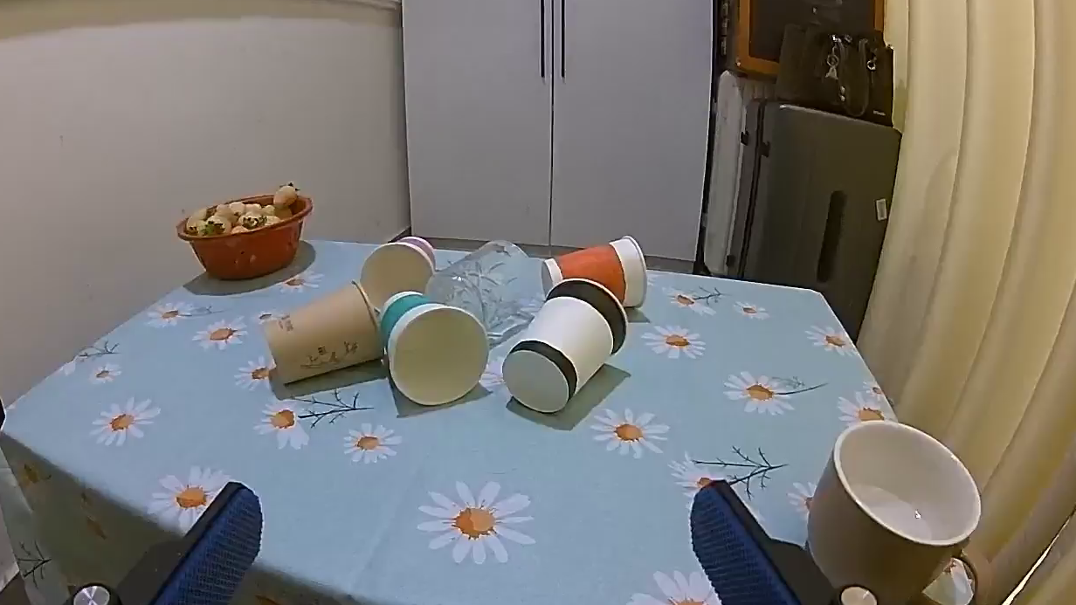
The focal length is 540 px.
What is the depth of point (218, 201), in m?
1.008
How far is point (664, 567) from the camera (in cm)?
25.9
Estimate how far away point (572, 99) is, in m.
1.560
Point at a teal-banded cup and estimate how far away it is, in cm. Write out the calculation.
Location: (437, 347)
Edges: (409, 399), (446, 305)
Size in the image = sqrt((446 - 409)**2 + (399 - 305)**2) = 101 px
Physical size ~ 7.4 cm
Distance = focal length * physical size / size in the image = 540 * 7.4 / 101 = 39.6 cm
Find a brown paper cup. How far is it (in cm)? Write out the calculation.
Location: (330, 334)
Edges: (271, 351), (375, 317)
Size in the image = sqrt((375 - 271)**2 + (351 - 317)**2) = 109 px
Physical size ~ 8.8 cm
Distance = focal length * physical size / size in the image = 540 * 8.8 / 109 = 43.6 cm
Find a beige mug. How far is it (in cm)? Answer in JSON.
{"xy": [893, 508], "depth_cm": 24.4}
